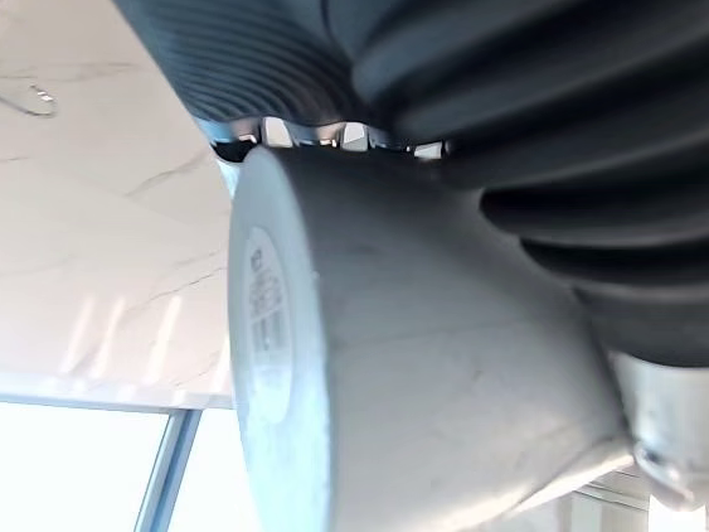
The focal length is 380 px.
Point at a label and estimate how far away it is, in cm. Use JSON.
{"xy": [268, 320], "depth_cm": 8.0}
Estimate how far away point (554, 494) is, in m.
0.072
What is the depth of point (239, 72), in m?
0.072
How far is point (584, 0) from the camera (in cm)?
4.7
